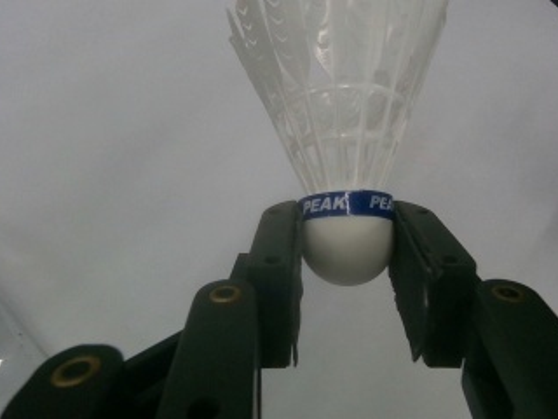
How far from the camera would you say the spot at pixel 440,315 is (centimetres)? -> 7.3 centimetres
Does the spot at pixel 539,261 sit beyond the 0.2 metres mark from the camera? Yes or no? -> Yes
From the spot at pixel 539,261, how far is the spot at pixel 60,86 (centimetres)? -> 35.9 centimetres
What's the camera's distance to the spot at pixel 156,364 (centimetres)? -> 6.9 centimetres
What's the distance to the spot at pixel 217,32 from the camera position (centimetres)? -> 28.6 centimetres
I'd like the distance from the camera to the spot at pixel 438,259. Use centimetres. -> 7.4 centimetres
